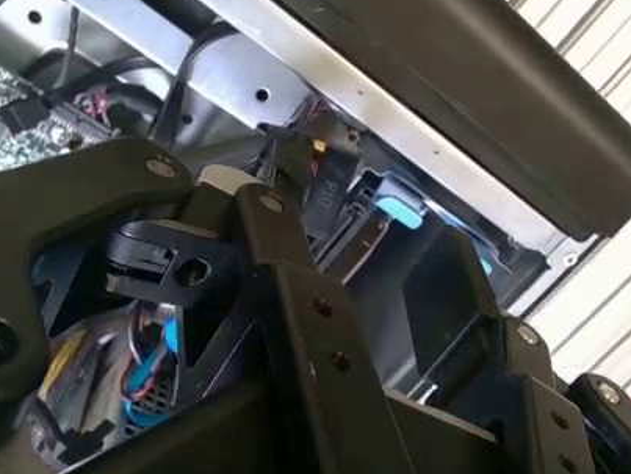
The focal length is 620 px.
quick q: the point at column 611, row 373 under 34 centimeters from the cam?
No
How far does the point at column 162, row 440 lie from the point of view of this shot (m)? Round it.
0.07 meters
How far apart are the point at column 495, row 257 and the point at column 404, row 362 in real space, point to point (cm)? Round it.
6 centimeters
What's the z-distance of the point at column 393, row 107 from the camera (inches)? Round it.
7 inches
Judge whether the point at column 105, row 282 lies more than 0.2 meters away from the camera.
No
